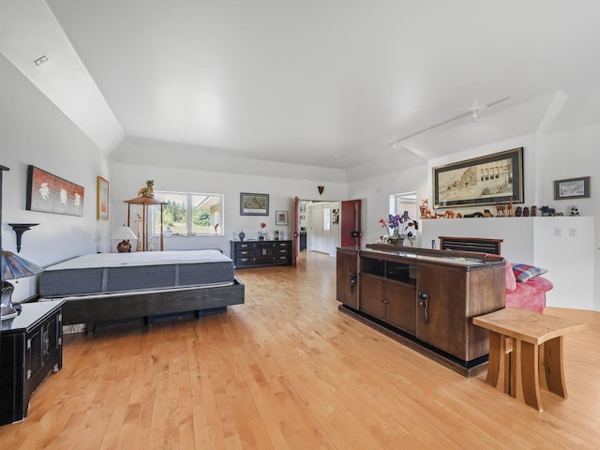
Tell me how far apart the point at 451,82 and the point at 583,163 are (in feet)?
8.02

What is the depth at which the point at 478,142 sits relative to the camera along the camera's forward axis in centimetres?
483

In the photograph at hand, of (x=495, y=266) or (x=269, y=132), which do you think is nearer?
(x=495, y=266)

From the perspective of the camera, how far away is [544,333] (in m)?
1.76

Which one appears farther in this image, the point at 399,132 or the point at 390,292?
the point at 399,132

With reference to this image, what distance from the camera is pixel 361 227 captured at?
8.12 meters

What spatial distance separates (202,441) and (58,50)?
343 centimetres

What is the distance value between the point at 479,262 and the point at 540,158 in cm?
315

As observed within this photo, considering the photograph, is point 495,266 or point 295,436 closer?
point 295,436

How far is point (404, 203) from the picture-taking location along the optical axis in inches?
294

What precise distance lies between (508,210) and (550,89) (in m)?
1.79

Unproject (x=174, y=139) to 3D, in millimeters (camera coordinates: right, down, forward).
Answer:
(-2511, -1721, 5461)

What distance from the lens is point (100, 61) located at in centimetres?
282

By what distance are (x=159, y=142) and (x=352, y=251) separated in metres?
4.72

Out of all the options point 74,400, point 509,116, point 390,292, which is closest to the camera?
point 74,400

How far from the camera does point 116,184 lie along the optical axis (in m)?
6.15

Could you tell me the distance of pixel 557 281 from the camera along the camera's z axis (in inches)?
153

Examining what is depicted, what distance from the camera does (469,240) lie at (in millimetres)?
4867

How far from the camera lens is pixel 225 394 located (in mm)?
1879

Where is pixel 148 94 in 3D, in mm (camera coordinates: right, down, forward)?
(-1981, -1712, 3562)

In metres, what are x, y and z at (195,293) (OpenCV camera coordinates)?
(-1.21, 0.80, 3.16)

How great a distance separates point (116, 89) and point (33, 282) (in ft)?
7.95

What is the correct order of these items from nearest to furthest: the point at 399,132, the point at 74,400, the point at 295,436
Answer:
the point at 295,436
the point at 74,400
the point at 399,132
